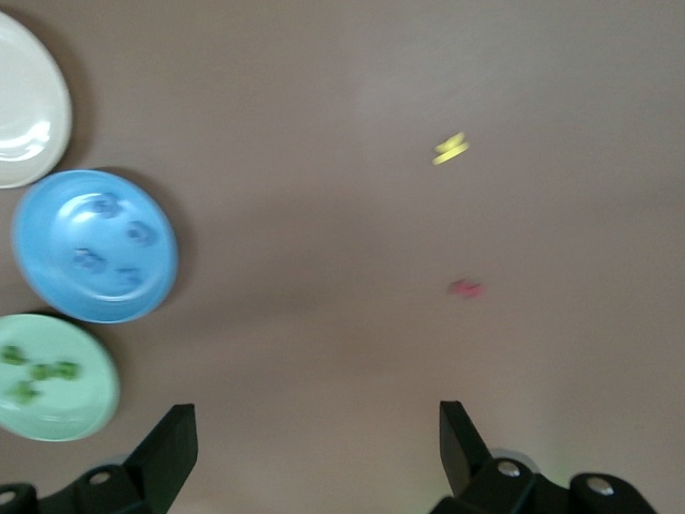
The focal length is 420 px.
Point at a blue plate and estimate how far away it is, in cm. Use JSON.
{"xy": [64, 214], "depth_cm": 52.4}
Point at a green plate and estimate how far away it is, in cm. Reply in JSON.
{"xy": [75, 411], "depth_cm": 59.2}
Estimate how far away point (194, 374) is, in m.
0.591
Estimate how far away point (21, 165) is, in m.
0.502
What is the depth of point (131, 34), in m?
0.470
